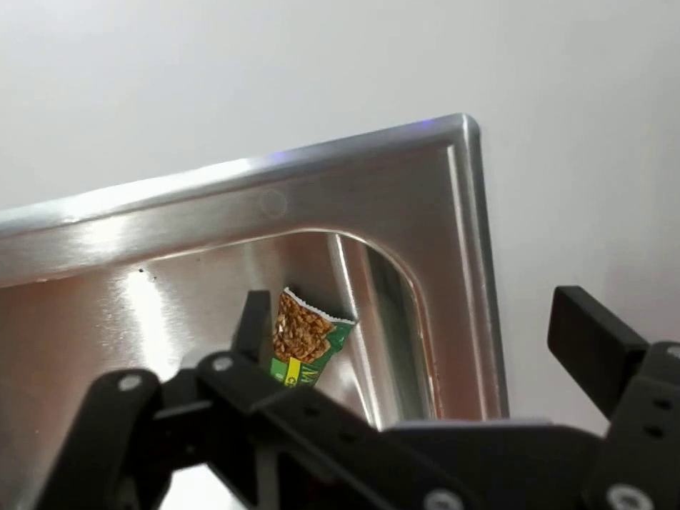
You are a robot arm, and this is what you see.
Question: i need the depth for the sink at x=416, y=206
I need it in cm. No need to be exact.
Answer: Around 22 cm

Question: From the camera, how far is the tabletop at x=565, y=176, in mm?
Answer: Around 216 mm

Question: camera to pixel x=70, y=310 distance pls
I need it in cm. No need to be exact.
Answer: Around 37 cm

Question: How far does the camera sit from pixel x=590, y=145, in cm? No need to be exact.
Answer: Around 21 cm

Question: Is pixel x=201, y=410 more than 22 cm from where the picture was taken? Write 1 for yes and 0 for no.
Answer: 0

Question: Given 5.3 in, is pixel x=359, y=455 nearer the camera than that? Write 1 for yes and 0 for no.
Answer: 1

